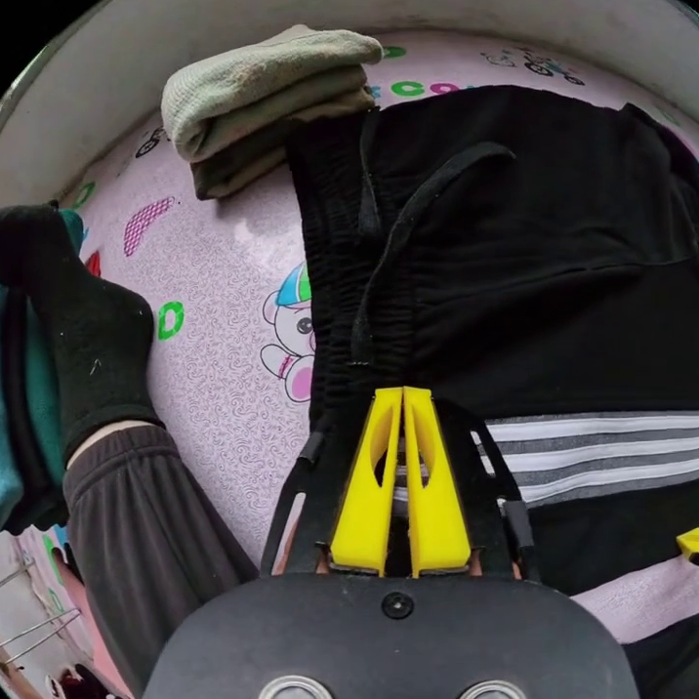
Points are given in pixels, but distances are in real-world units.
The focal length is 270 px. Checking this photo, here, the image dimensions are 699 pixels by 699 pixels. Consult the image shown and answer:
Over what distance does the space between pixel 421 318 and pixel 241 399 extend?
0.15 m

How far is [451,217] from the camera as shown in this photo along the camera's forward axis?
0.582 feet

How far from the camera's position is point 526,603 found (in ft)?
0.10

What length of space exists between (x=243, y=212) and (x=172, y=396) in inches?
7.51

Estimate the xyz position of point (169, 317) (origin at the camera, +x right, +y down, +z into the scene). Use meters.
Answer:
(-0.184, -0.038, 0.252)

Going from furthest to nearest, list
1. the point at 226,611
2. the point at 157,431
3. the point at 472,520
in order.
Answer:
1. the point at 157,431
2. the point at 472,520
3. the point at 226,611

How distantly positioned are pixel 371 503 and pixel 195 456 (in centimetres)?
21.0

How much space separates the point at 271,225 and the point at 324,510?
24.9cm

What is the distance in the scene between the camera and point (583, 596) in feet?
0.37

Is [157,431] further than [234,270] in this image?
No

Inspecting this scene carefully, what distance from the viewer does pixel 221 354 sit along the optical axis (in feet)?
0.74

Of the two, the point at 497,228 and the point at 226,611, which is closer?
the point at 226,611

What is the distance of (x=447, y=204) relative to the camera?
0.18 meters

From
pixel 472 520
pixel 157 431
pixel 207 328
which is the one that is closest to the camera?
pixel 472 520

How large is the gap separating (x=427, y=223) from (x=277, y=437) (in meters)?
0.19

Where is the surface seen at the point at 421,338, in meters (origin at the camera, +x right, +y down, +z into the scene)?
(0.047, -0.008, 0.178)

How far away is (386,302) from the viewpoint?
0.19m

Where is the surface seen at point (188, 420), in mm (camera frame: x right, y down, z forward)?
(-147, 57, 222)

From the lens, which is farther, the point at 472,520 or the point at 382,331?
the point at 382,331

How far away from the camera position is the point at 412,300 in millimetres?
184

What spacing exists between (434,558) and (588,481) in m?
0.17

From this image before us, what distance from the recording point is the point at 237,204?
0.865 ft

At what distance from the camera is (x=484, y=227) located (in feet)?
0.58
